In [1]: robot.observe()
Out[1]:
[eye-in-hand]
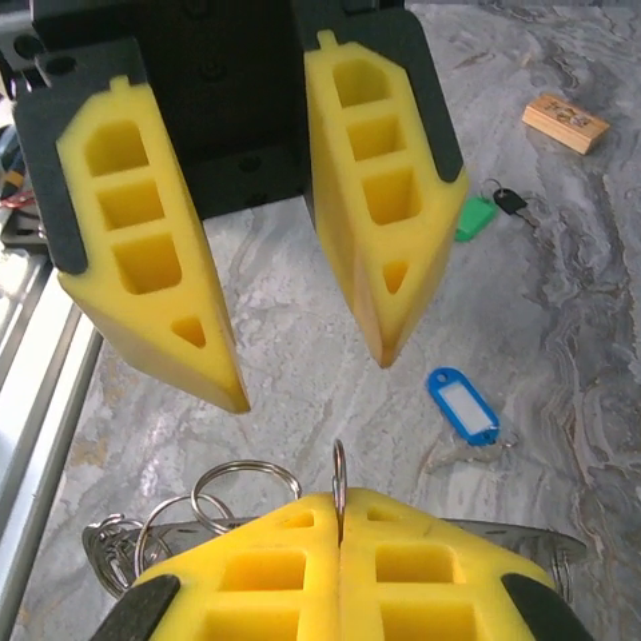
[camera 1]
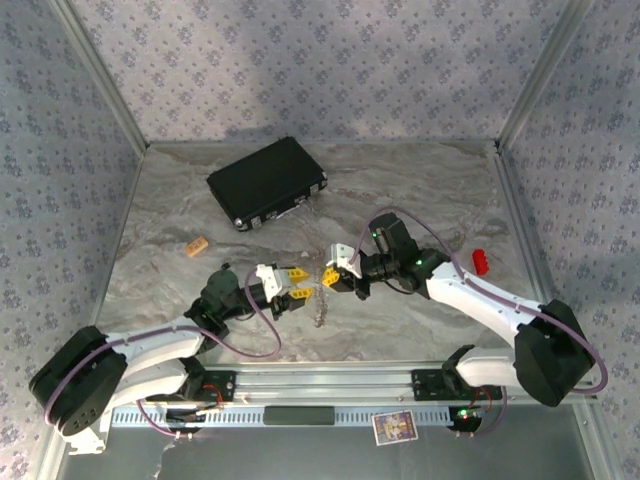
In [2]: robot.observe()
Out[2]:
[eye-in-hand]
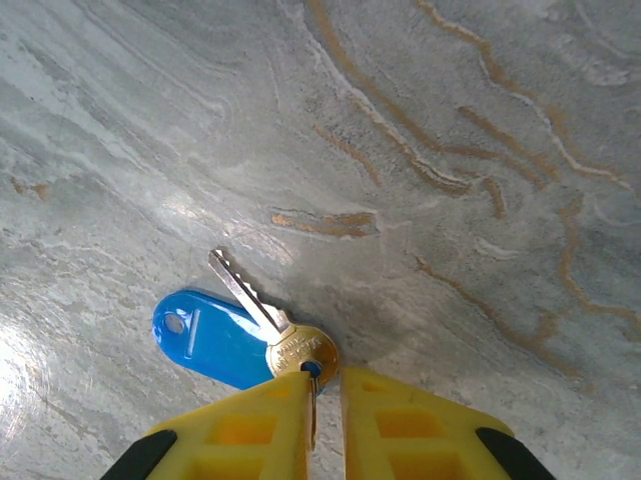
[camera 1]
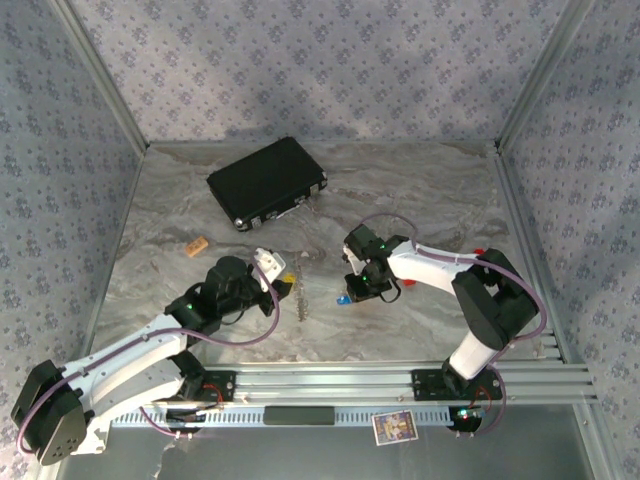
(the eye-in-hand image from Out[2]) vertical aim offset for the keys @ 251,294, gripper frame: up: 0.018m
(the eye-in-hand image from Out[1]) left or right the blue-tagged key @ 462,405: right
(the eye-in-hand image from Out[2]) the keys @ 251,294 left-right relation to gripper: left
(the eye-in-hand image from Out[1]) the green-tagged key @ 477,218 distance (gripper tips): 0.300m
